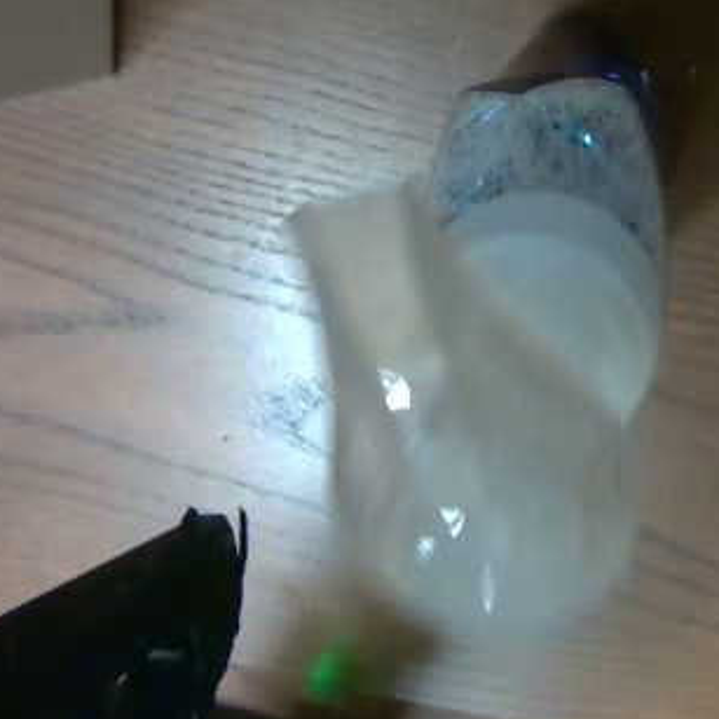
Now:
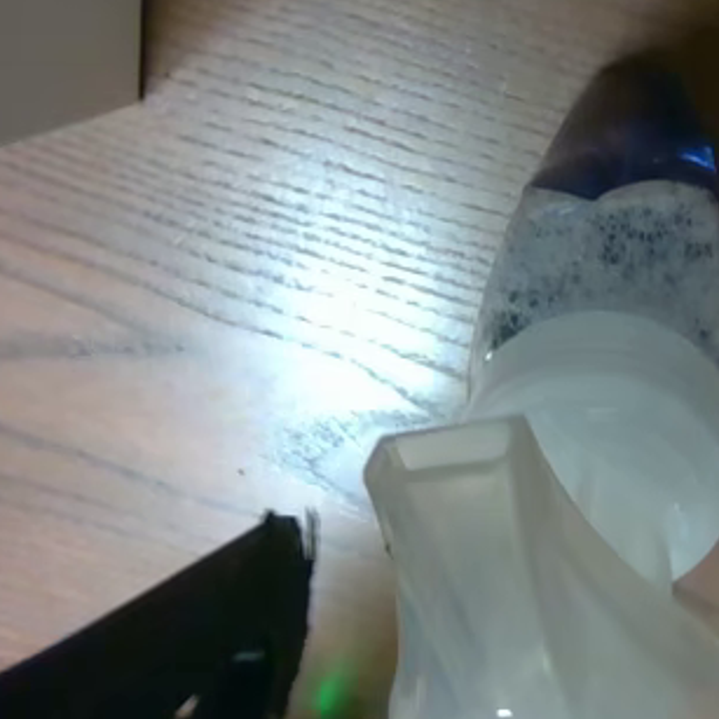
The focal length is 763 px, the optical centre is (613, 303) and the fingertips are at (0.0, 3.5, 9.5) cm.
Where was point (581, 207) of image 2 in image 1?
[510, 102]
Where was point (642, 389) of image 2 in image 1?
[571, 256]
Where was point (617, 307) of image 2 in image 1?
[546, 191]
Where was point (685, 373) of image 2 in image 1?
[610, 245]
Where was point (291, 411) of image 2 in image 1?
[271, 374]
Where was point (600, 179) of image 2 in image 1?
[529, 82]
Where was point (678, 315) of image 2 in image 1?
[604, 200]
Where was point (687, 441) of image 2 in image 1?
[612, 299]
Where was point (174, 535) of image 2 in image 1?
[163, 507]
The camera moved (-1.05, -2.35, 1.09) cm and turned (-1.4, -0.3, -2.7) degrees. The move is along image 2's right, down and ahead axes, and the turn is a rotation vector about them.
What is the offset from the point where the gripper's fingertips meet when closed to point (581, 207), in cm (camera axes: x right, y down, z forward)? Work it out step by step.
Match in image 1: (510, 102)
Lens distortion: small
With the camera's turn undone = (510, 102) rotated by (1.4, 0.3, 2.7) degrees = (523, 77)
Parallax in y = 77 - 207 = -130 px
Pixels from centre = 77 - 303 = -226 px
Depth = (focal length · move down - pixels from centre · move ahead) / parallax = (763 · (-2.35) - (-226) · 1.09) / (-130) = (-1793.05 - (-246.34)) / (-130) = -1546.71 / (-130) = 11.9 cm
Right of the camera = (x - centre x) · depth / focal length = (581 - 613) · 11.9 / 763 = -0.5 cm
Down from the camera = (y - centre y) · depth / focal length = (207 - 303) · 11.9 / 763 = -1.5 cm
Offset = (right, down, depth) - fingertips = (-0.5, -1.5, 11.9) - (0.0, 3.5, 9.5) = (-0.5, -5.0, 2.4) cm
Between the fingers? no
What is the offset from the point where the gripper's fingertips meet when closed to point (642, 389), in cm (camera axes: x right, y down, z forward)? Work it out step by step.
Match in image 1: (571, 256)
Lens distortion: small
With the camera's turn undone = (571, 256) rotated by (1.4, 0.3, 2.7) degrees = (578, 235)
Parallax in y = 235 - 389 = -154 px
Pixels from centre = 235 - 303 = -68 px
Depth = (focal length · move down - pixels from centre · move ahead) / parallax = (763 · (-2.35) - (-68) · 1.09) / (-154) = (-1793.05 - (-74.12)) / (-154) = -1718.93 / (-154) = 11.2 cm
Right of the camera = (x - centre x) · depth / focal length = (642 - 613) · 11.2 / 763 = 0.4 cm
Down from the camera = (y - centre y) · depth / focal length = (389 - 303) · 11.2 / 763 = 1.3 cm
Offset = (right, down, depth) - fingertips = (0.4, 1.3, 11.2) - (0.0, 3.5, 9.5) = (0.4, -2.2, 1.7) cm
Between the fingers? no
